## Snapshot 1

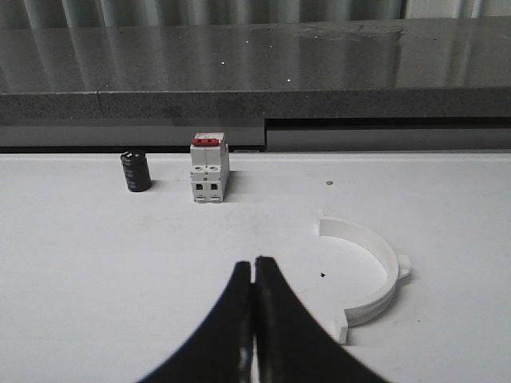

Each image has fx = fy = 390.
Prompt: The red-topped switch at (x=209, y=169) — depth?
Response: 45.1 cm.

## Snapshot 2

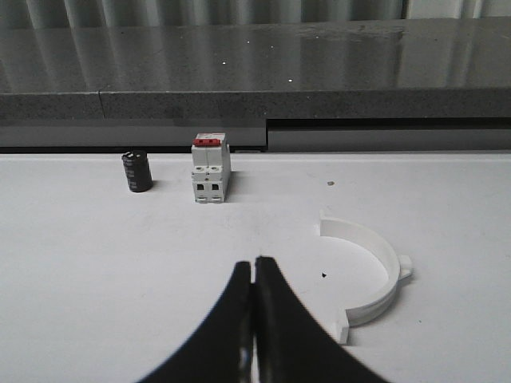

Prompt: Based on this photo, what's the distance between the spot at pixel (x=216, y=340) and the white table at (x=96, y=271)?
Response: 33.8 cm.

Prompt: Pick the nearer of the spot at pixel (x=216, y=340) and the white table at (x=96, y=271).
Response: The spot at pixel (x=216, y=340).

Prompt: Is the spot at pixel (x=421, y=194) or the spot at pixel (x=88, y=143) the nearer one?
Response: The spot at pixel (x=421, y=194).

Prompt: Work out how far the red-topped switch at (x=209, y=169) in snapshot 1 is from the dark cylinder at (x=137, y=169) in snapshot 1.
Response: 9.7 cm.

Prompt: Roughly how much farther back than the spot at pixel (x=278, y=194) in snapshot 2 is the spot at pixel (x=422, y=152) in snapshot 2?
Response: 8.1 cm.

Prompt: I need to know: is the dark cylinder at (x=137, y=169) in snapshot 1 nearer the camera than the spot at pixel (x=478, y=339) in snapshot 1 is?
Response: Nope.

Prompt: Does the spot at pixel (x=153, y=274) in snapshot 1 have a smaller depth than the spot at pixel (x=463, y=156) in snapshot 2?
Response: Yep.

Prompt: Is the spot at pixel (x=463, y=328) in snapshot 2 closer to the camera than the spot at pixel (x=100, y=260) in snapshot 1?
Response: Yep.

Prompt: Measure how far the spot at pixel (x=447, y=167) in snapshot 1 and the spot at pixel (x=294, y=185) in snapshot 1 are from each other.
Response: 20.6 cm.

